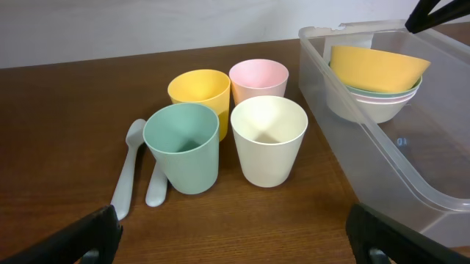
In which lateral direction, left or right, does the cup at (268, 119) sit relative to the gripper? right
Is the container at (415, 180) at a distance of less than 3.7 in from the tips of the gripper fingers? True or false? false
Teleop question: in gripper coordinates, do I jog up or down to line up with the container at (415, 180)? down
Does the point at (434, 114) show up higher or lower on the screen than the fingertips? higher
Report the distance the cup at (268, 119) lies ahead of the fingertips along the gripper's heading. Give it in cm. 18.5 cm
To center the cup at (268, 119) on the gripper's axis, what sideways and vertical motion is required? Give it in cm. 3.8 cm right, 3.7 cm down
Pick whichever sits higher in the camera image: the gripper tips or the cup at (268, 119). the cup at (268, 119)
